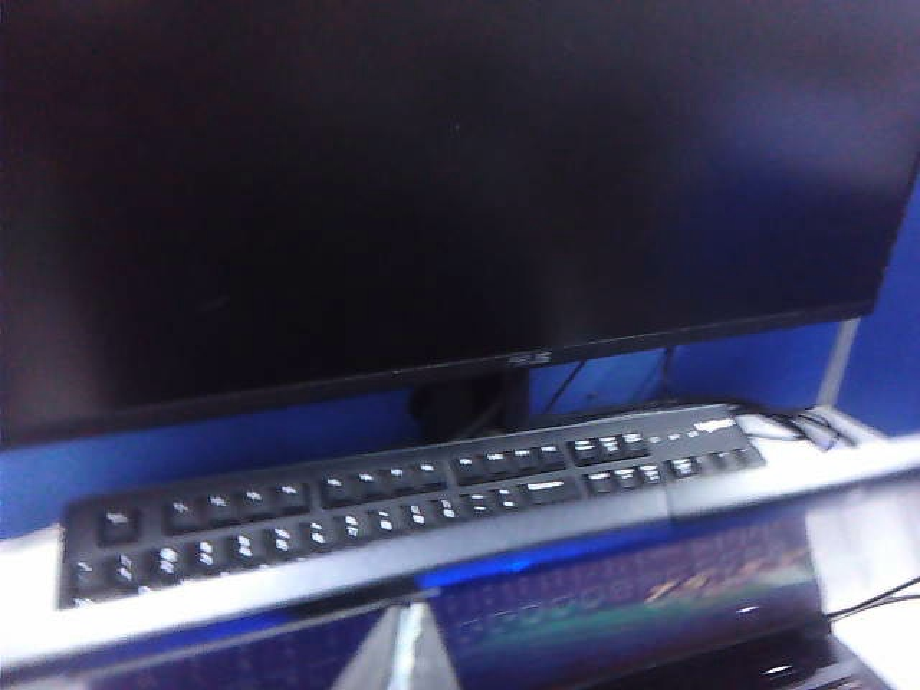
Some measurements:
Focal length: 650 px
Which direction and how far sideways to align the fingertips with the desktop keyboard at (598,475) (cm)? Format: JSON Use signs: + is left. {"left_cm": -8.9}
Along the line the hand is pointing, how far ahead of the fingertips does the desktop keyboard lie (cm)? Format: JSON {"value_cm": 26.7}
